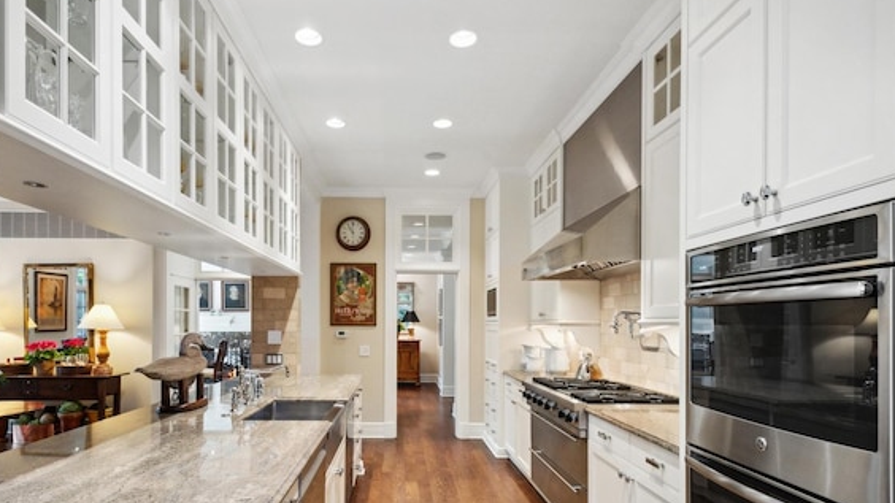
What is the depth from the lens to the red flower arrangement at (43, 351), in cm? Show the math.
Opposite edges: (25, 354), (58, 353)
Real span parallel to the image plane: about 29.4 cm
Span in the image = sqrt((58 - 25)^2 + (354 - 353)^2) = 33 px
Focal length: about 520 px
Distance = focal length * real span / span in the image = 520 * 29.4 / 33 = 463.3 cm
